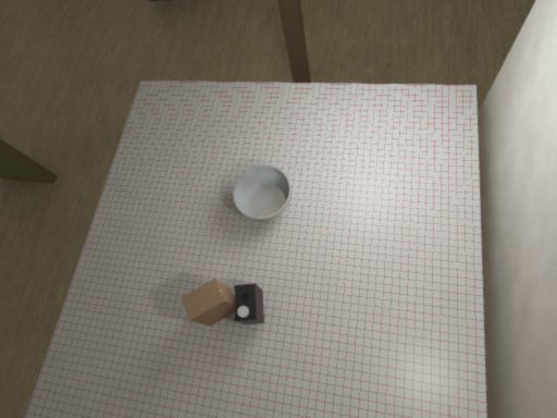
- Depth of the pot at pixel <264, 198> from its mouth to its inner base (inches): 2.5
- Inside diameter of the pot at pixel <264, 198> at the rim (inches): 5.1
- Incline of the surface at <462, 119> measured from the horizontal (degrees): 0
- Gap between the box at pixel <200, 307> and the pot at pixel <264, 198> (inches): 6.2
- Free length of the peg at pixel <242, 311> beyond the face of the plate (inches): 0.3
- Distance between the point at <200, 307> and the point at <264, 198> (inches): 12.4
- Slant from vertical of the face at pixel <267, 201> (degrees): 90
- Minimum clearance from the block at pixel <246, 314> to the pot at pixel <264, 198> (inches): 5.8
